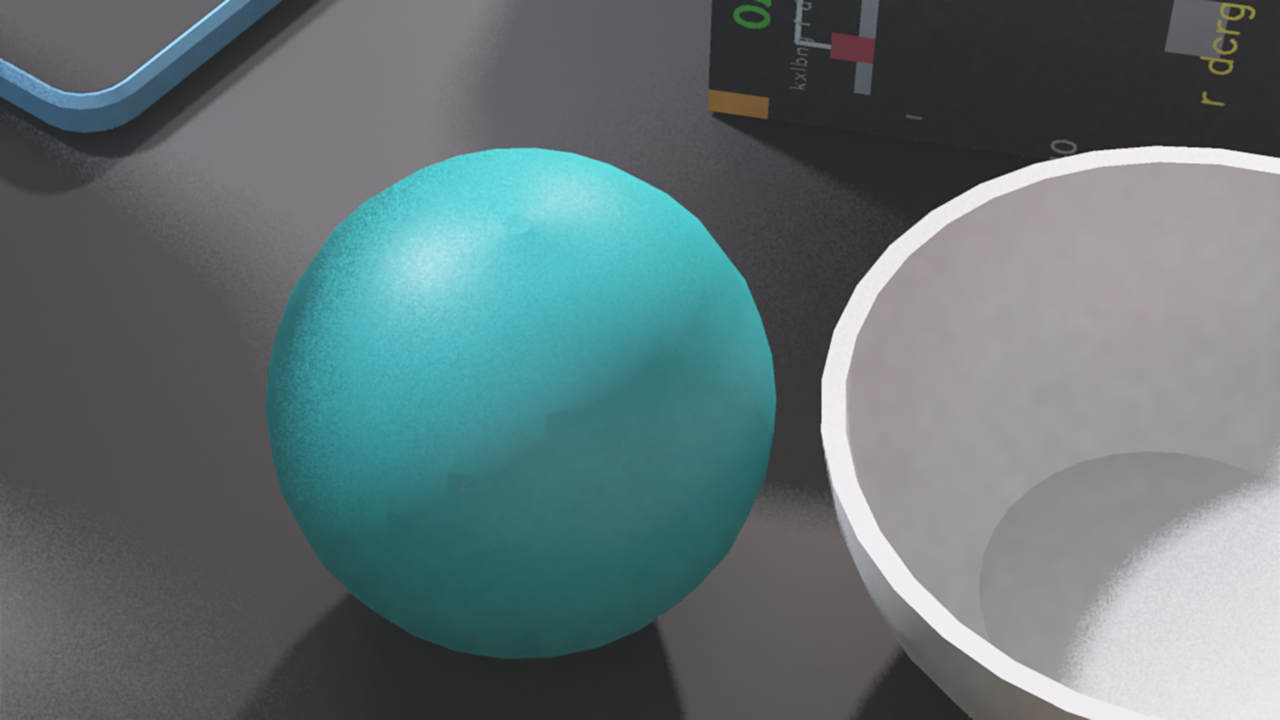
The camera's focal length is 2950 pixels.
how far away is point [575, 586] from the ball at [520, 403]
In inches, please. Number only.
1.0
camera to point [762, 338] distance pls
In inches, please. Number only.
15.0
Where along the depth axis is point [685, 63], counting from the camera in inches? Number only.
19.0
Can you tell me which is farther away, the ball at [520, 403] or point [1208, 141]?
point [1208, 141]
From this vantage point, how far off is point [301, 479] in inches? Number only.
14.6
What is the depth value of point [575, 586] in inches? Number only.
14.4
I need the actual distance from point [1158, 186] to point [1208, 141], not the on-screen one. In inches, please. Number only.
2.0
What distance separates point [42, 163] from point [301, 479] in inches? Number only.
4.6
